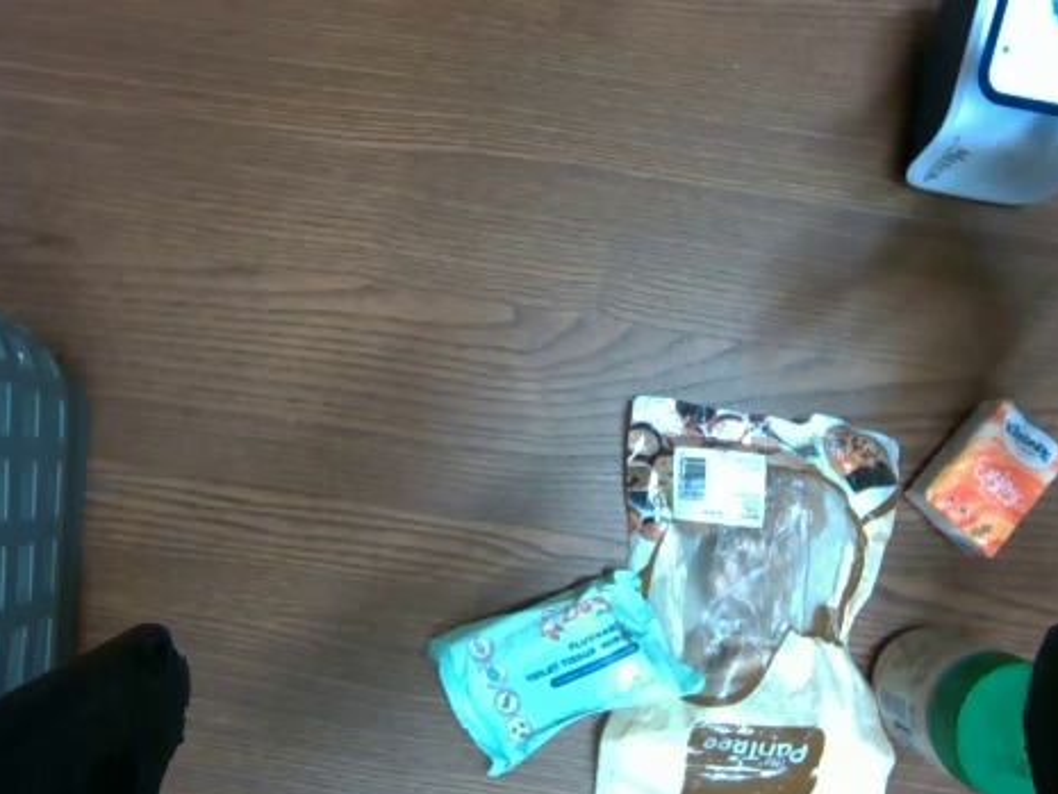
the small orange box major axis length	78 millimetres
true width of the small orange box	55 millimetres
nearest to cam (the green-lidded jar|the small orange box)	the green-lidded jar
